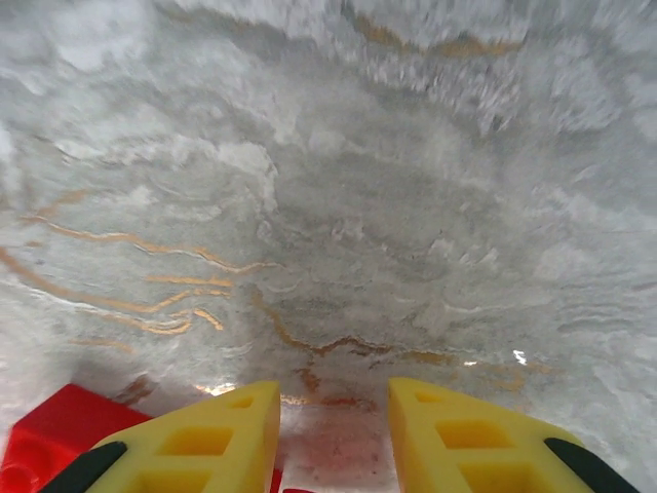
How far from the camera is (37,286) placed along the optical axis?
0.339 ft

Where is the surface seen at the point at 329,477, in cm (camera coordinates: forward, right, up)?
(10.9, 0.0, -6.3)

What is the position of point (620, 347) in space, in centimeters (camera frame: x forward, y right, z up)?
(9.7, 7.1, -2.5)

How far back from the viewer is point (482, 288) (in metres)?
0.096

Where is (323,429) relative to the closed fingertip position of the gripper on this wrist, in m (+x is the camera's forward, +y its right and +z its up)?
(0.013, -0.003, -0.013)

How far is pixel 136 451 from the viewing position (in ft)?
0.202

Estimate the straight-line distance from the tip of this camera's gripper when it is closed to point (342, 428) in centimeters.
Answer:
1.8

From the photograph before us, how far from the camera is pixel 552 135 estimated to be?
0.089 m

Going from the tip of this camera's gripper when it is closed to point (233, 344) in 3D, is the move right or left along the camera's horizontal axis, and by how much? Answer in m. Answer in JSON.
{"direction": "left", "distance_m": 0.026}

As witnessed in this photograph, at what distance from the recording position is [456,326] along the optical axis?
98 mm

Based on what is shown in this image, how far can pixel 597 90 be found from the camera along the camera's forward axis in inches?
3.40

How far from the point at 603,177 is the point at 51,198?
131 millimetres

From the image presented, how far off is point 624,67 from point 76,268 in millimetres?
136

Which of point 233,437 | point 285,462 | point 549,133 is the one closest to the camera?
point 233,437

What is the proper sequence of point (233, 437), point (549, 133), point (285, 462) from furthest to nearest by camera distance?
1. point (285, 462)
2. point (549, 133)
3. point (233, 437)

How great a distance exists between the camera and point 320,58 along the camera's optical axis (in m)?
0.089

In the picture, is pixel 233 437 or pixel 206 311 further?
pixel 206 311

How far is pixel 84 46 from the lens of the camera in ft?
0.299

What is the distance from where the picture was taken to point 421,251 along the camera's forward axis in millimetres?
95

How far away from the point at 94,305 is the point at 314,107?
0.075 metres

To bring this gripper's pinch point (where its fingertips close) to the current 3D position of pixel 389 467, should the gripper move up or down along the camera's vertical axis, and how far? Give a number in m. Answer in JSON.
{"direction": "down", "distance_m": 0.024}

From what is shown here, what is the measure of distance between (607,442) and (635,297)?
3.9cm

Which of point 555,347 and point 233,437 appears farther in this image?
point 555,347

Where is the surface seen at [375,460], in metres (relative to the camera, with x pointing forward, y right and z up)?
(0.107, 0.012, -0.057)

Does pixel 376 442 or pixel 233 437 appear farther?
pixel 376 442

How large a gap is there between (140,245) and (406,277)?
0.217 feet

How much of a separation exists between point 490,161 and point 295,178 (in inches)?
1.76
